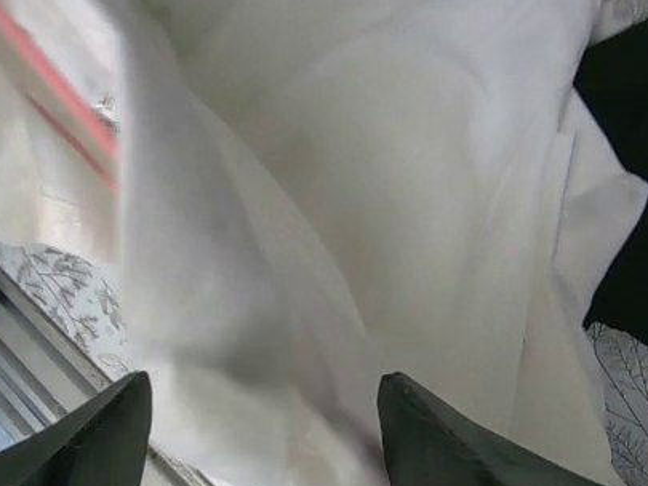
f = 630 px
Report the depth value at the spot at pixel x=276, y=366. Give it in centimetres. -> 15.6 centimetres
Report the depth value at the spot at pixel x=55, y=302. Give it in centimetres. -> 46.1 centimetres
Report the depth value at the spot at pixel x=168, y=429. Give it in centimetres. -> 15.2 centimetres
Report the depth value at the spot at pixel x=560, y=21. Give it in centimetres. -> 32.0 centimetres
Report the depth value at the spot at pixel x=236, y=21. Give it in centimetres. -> 39.9 centimetres
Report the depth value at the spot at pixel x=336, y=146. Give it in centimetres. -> 37.0 centimetres
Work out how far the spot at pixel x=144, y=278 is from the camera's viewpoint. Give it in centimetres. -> 13.9 centimetres
